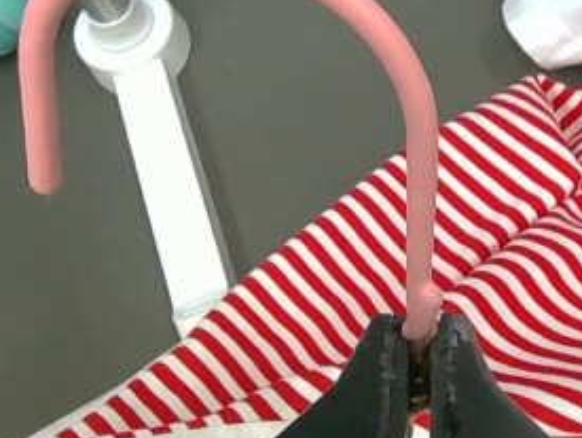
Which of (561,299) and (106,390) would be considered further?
(106,390)

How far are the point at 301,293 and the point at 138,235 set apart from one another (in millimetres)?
120

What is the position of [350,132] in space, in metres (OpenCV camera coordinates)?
(0.032, -0.046, 0.438)

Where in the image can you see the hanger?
[422, 187]

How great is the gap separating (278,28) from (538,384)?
0.841 ft

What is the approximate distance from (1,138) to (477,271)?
0.297 metres

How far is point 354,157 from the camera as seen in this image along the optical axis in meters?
0.432

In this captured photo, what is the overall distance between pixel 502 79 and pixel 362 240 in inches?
4.99

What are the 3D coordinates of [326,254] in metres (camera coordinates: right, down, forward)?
(0.017, 0.016, 0.368)

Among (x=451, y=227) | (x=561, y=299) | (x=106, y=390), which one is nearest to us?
(x=561, y=299)

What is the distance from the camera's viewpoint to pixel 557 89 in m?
0.366

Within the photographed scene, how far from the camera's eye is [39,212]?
47.3 cm

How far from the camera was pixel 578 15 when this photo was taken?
379 mm

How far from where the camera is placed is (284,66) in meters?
0.464

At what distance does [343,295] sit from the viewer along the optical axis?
365mm

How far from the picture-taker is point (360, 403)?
10.1 centimetres

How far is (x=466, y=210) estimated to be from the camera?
356mm

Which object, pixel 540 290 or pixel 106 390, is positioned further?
pixel 106 390
